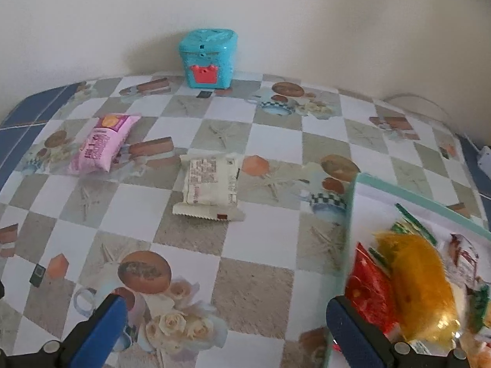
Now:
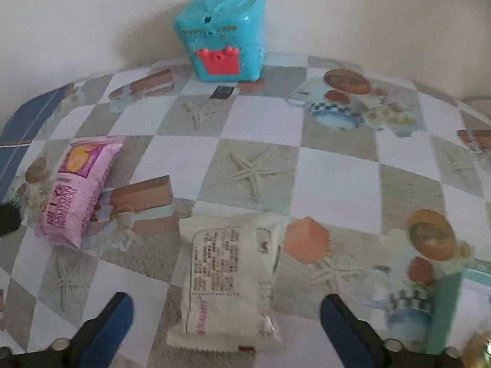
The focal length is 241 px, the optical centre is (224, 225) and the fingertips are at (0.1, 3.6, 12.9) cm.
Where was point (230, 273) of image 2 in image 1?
[212, 172]
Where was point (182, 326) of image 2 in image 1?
[183, 200]
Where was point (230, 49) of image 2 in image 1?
[212, 66]
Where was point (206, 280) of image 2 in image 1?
[198, 177]
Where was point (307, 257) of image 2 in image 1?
[255, 173]
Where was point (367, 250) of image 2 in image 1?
[293, 171]
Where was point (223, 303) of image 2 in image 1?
[208, 186]
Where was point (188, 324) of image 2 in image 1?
[187, 198]
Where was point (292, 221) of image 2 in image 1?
[246, 157]
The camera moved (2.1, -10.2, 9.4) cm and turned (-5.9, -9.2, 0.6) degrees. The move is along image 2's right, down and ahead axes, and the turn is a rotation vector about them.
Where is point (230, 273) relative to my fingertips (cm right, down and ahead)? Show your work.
In image 1: (212, 172)
Lens distortion: small
Corrected for the turn = (212, 172) rotated by (5.9, 9.2, -0.6) degrees = (250, 145)
Shift in y = 145 - 273 = -128 px
Pixels from centre = 145 - 225 = -80 px
Depth = (focal length * move down - pixels from centre * move ahead) / shift = (241 * (-10.2) - (-80) * 9.4) / (-128) = (-2458.2 - (-752)) / (-128) = -1706.2 / (-128) = 13.3 cm
Right of the camera = (x - centre x) * depth / focal length = (230 - 224) * 13.3 / 241 = 0.3 cm
Down from the camera = (y - centre y) * depth / focal length = (273 - 225) * 13.3 / 241 = 2.6 cm
From the fingertips = (right, down, depth) - fingertips = (0.3, 2.6, 13.3) - (0.1, 3.6, 12.9) = (0.2, -1.0, 0.4) cm
Is that point where the fingertips would close? maybe
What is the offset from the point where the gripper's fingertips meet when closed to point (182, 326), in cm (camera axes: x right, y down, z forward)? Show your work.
In image 1: (183, 200)
Lens distortion: small
Corrected for the turn = (183, 200) rotated by (5.9, 9.2, -0.6) degrees = (221, 175)
Shift in y = 175 - 326 = -151 px
Pixels from centre = 175 - 225 = -50 px
Depth = (focal length * move down - pixels from centre * move ahead) / shift = (241 * (-10.2) - (-50) * 9.4) / (-151) = (-2458.2 - (-470)) / (-151) = -1988.2 / (-151) = 13.2 cm
Right of the camera ≈ -2.5 cm
Down from the camera ≈ 6.0 cm
From the fingertips = (right, down, depth) - fingertips = (-2.5, 6.0, 13.2) - (0.1, 3.6, 12.9) = (-2.6, 2.4, 0.3) cm
Is that point where the fingertips would close? no
